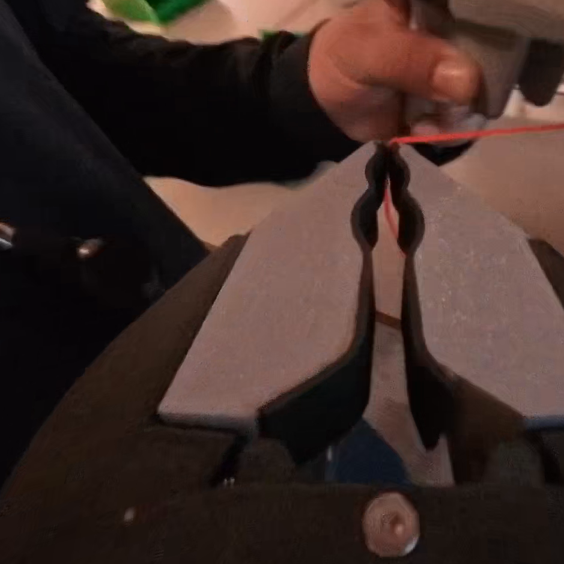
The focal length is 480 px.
### Say whether the point at (x=439, y=517) is located less than 70 millimeters from the camera that shot this.
A. Yes B. No
A

### please estimate depth for the point at (x=86, y=24)
A. 224 millimeters B. 587 millimeters C. 363 millimeters
C

### What's the depth to the point at (x=21, y=349)?
A. 205 millimeters B. 101 millimeters
A

### Give me the range from the camera to the point at (x=519, y=2).
A. 46 millimeters B. 73 millimeters C. 114 millimeters D. 30 millimeters
C

### The point at (x=187, y=130) closer than the point at (x=486, y=366)?
A. Yes B. No
B

### The point at (x=187, y=130) from the point at (x=486, y=366), distance?
A. 546 millimeters B. 299 millimeters C. 163 millimeters
B

### How far is the point at (x=220, y=212) from where the picture was taken?
A. 393 millimeters B. 783 millimeters C. 197 millimeters D. 99 millimeters
B

### Kindly provide the distance between the point at (x=519, y=2) and the point at (x=86, y=24).
A. 341 millimeters B. 194 millimeters
A

